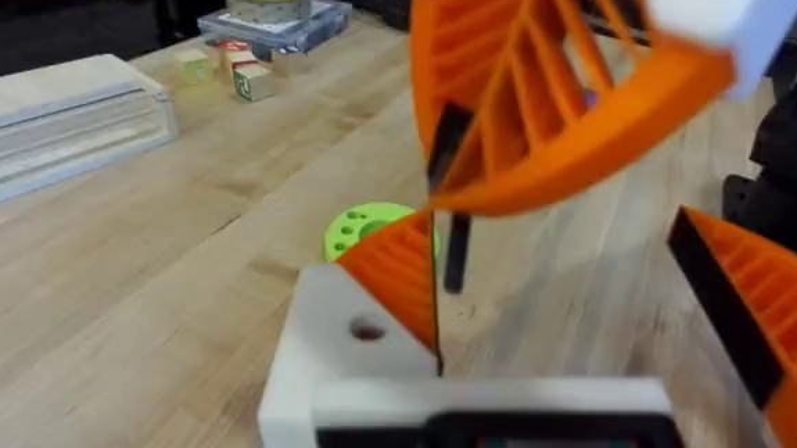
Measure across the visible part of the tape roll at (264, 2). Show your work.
Physical span ≈ 10.8 cm
Opposite edges: (226, 1), (309, 1)
Span in the image = 309 − 226 = 83 px
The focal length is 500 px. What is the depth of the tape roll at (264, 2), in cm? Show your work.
Depth = focal length × physical span / span in the image = 500 × 10.8 / 83 = 65.1 cm
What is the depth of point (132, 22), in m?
2.930
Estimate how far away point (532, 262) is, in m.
0.413
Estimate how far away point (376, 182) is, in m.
0.478
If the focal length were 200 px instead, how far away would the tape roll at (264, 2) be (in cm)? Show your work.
Depth = focal length × physical span / span in the image = 200 × 10.8 / 83 = 26.0 cm
